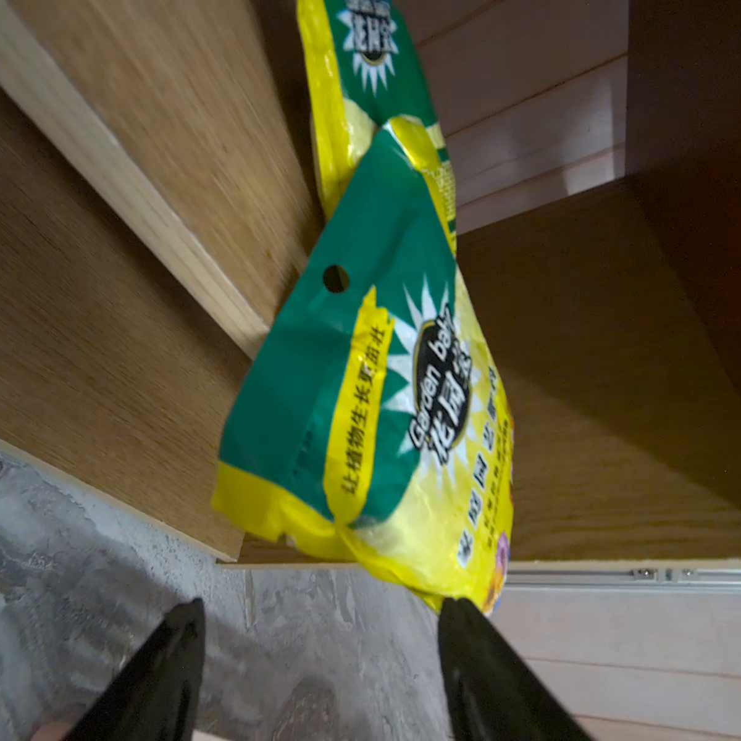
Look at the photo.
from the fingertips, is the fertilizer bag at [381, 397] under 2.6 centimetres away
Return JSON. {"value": false}
